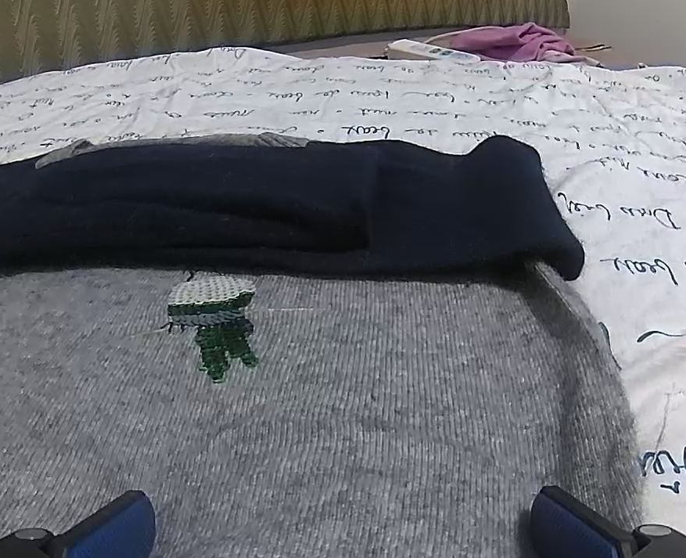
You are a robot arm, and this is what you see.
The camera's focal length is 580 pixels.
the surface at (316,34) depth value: 51 inches
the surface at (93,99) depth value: 24 inches
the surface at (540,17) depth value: 73 inches
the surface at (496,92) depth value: 23 inches
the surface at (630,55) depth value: 59 inches
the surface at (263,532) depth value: 5 inches
